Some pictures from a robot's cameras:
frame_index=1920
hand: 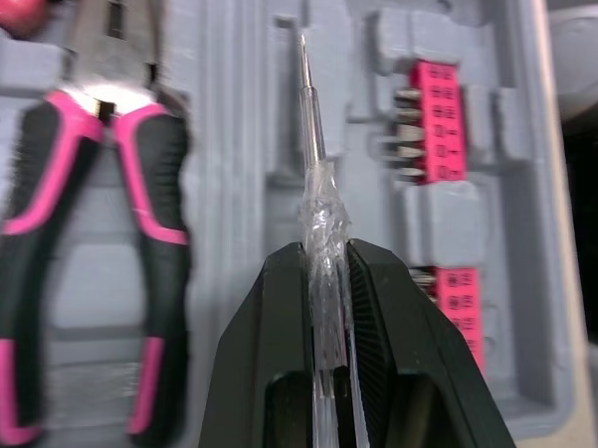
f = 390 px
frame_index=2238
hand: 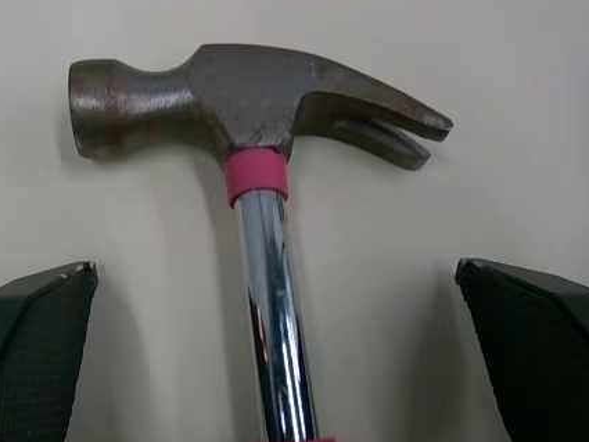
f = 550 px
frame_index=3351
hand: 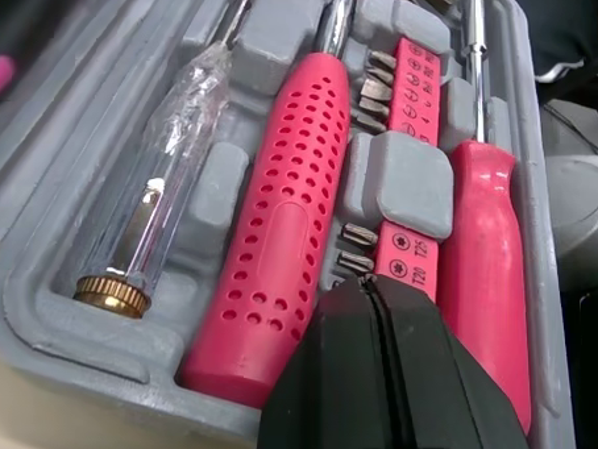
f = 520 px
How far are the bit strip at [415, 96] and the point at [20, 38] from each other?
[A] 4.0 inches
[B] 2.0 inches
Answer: A
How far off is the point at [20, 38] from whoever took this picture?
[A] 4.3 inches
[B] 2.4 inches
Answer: A
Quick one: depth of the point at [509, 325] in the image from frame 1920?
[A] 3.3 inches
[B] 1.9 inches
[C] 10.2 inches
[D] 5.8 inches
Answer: D
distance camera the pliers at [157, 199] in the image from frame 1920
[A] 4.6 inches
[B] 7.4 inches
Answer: A
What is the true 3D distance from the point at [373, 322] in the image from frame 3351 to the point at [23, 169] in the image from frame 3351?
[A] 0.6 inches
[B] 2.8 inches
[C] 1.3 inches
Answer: B
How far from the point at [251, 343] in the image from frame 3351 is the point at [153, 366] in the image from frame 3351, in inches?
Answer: 0.7 inches
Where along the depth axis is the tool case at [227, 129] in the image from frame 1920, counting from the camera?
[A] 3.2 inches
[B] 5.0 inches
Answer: B
